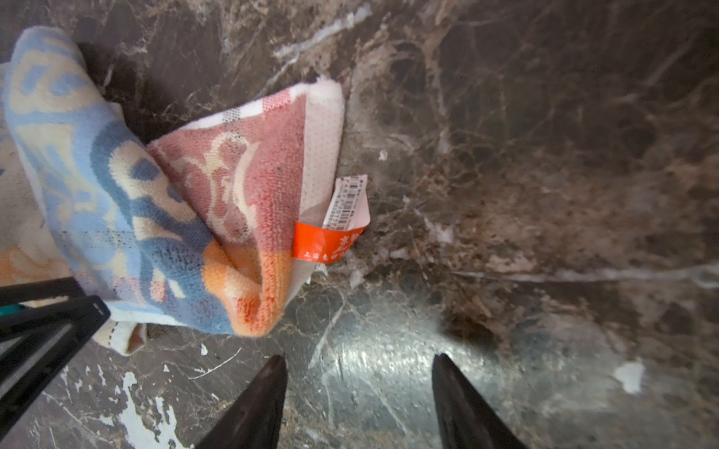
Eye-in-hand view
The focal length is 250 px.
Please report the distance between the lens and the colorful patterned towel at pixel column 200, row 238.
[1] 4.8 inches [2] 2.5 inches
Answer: 1
